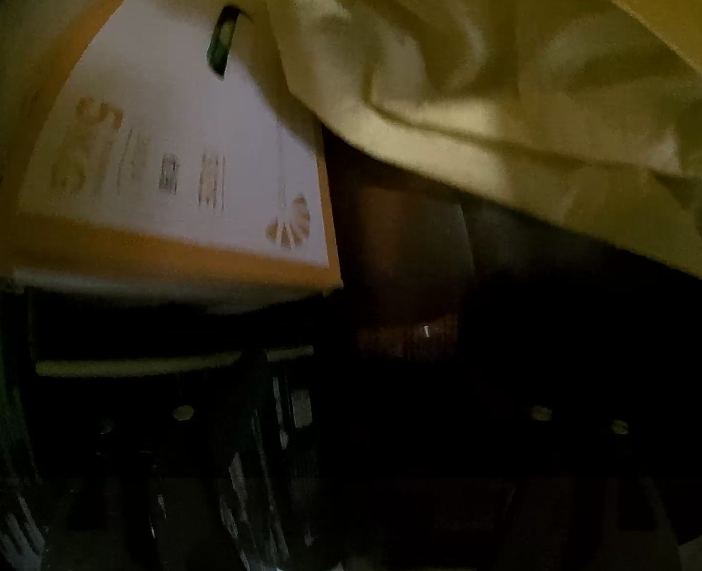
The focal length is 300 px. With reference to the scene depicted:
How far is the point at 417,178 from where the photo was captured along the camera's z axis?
14.8 centimetres

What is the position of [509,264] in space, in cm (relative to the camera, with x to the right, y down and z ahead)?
(7.5, -0.9, 12.8)

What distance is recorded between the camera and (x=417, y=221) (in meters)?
0.149

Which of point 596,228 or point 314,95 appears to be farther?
point 314,95

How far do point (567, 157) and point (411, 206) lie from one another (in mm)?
83

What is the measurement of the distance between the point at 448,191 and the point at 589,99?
0.286 feet

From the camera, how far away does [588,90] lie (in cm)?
7.9

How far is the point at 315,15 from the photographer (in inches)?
3.66

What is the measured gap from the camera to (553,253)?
116mm

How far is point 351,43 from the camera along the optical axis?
109 mm

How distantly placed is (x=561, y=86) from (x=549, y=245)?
7.6 centimetres

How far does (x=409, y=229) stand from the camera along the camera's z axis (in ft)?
0.496

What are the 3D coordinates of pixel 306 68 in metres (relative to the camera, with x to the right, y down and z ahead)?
(-0.023, -0.107, 0.120)

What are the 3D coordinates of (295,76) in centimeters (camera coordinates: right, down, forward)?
(-3.0, -10.6, 12.6)

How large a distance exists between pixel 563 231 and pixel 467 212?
1.93 inches

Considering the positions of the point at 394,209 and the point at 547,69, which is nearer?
the point at 547,69

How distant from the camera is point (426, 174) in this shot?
0.139 m

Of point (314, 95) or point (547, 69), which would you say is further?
point (314, 95)

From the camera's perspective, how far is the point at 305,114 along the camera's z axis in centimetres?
16.0
